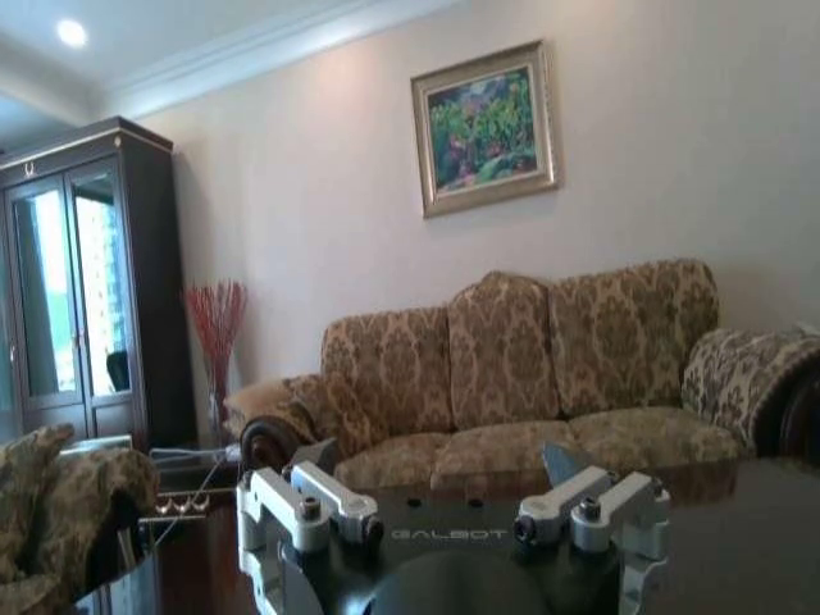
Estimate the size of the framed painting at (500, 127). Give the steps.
Physical size: about 78.0 cm
Edges: (416, 136), (550, 122)
Apparent size = sqrt((550 - 416)^2 + (136 - 122)^2) = 135 px
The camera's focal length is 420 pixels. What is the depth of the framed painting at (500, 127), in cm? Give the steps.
Depth = focal length * physical size / apparent size = 420 * 78.0 / 135 = 242.7 cm
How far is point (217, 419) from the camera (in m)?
2.640
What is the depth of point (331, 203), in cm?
269.5
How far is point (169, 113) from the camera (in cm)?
301.7
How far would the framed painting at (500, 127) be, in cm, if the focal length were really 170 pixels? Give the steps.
Depth = focal length * physical size / apparent size = 170 * 78.0 / 135 = 98.2 cm
